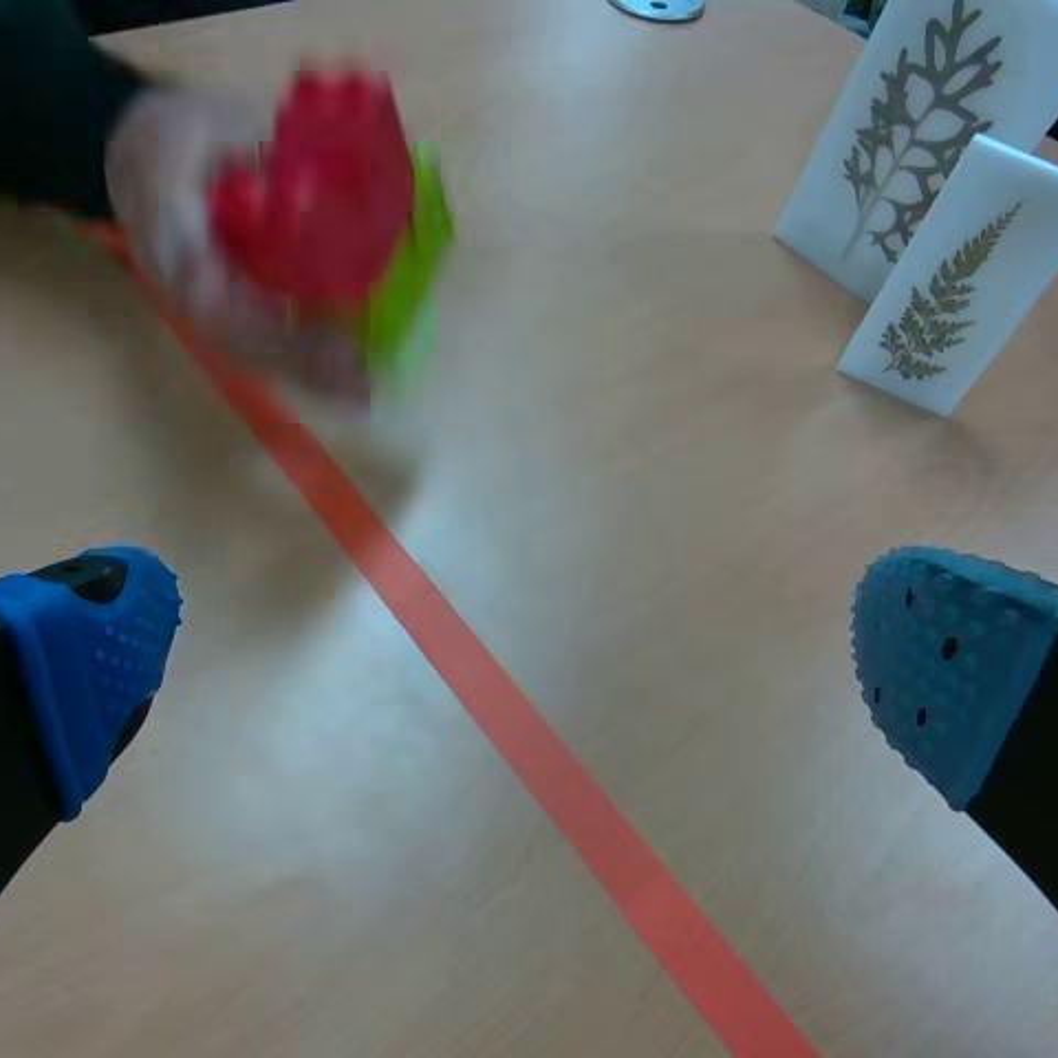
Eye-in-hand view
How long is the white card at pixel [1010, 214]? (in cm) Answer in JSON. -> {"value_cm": 11.2}
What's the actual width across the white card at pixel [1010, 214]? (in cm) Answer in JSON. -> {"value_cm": 5.5}
